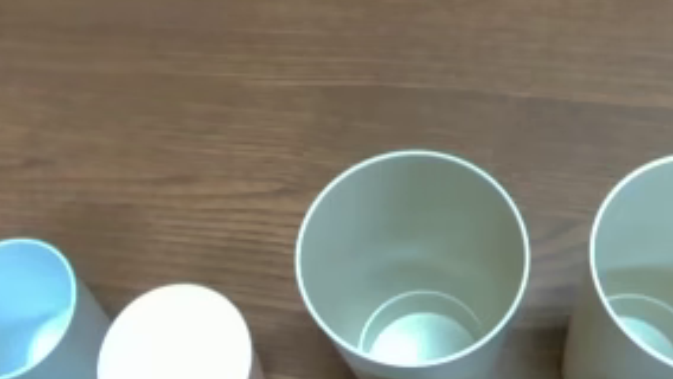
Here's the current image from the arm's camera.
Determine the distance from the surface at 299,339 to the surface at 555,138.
It comes to 21.0 centimetres.
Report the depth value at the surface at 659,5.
53.7 centimetres or so.
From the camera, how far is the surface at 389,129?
The surface at 389,129 sits about 52.0 centimetres away.
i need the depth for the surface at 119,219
The depth is 51.6 centimetres.
